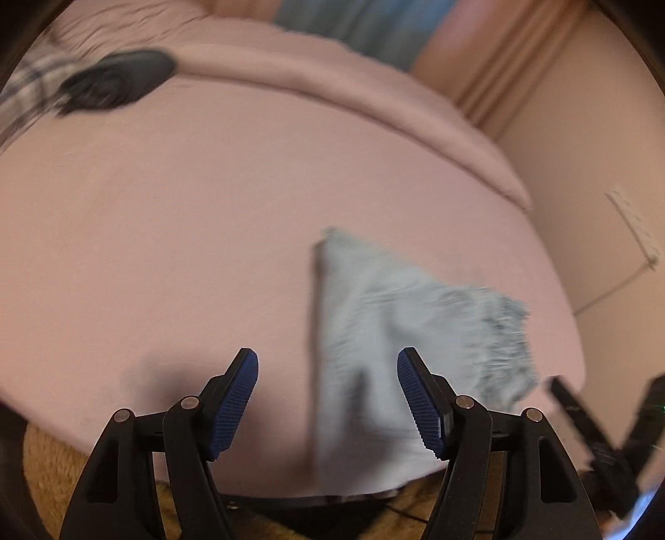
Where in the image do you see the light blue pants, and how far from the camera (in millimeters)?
(399, 331), 213 millimeters

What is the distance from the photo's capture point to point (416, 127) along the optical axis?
56.1cm

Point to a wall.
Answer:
(602, 166)

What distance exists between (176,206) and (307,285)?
0.514ft

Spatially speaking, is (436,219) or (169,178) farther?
(436,219)

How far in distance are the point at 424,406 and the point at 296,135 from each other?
42.1 cm

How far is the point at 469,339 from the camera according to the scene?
0.790 ft

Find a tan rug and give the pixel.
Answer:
(54,470)

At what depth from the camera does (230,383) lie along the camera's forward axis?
0.081 meters

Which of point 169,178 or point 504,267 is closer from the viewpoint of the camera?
point 169,178

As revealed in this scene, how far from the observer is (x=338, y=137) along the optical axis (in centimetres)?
42.0

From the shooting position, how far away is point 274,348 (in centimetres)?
18.6

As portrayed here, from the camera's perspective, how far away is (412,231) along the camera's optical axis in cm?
34.2

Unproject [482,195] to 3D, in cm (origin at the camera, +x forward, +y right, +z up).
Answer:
(56.8, 40.5, 23.2)

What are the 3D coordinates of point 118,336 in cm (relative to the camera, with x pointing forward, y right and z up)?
(13.9, -15.5, -3.9)

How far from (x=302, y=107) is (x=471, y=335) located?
518mm

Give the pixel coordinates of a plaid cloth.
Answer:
[29,87]

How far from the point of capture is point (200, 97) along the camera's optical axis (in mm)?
353

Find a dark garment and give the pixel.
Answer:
(116, 82)

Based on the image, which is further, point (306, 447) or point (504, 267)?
point (504, 267)

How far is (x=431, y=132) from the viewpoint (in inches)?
22.54

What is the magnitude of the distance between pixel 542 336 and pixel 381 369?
39.9 centimetres
